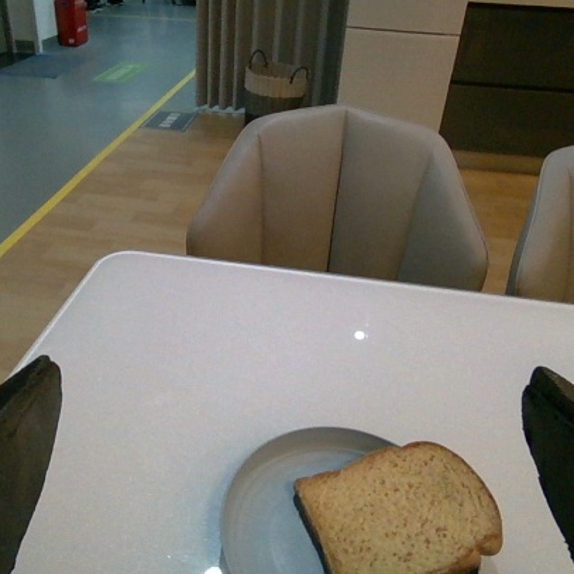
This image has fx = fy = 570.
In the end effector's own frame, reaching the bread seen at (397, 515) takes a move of 5 inches right, 13 inches down and 8 inches forward.
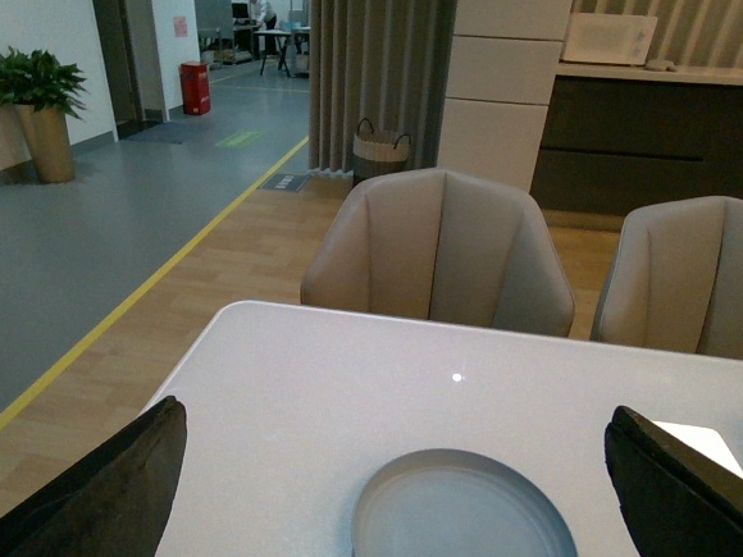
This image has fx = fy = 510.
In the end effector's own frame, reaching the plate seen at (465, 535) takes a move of 4 inches right, 14 inches down and 9 inches forward.
